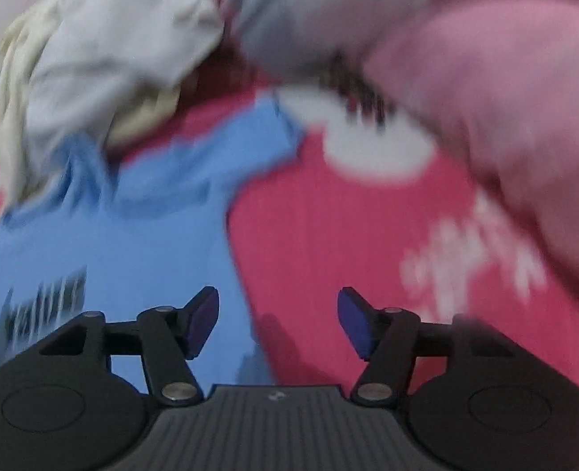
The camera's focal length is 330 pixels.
Input: The pink bedspread at x=338, y=261 is how far from the camera? A rough figure will do.
Output: 17 cm
Input: Which sits further from the lens, point x=259, y=38 or point x=299, y=347?
Output: point x=259, y=38
Input: How far from the camera would you say point x=434, y=362 is? A rough figure will do.
Output: 12 cm
Input: How far is point x=51, y=145 from where the picture was taken? A rough figure will do.
Output: 25 cm
Input: Of the two, point x=87, y=318 and point x=186, y=409, which one is farther back?
Output: point x=87, y=318
Input: depth of point x=358, y=107
A rough figure will do.
Output: 22 cm
Input: Checking: how far is the pink bedspread at x=338, y=261 from point x=299, y=347? A rough figure will do.
Output: 5 cm
